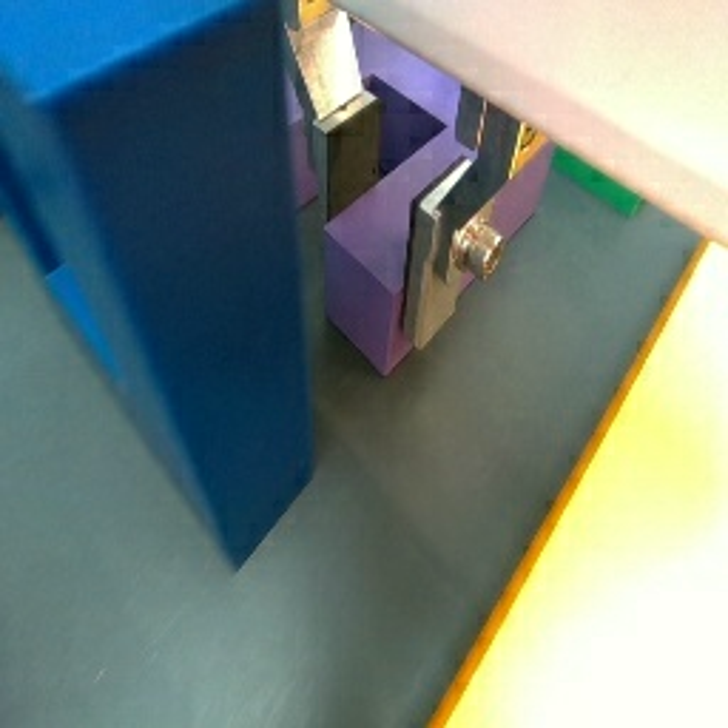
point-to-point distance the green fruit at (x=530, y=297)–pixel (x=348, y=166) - Can't see any green fruit.
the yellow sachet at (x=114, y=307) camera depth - No yellow sachet in view.
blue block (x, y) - (x=157, y=243)
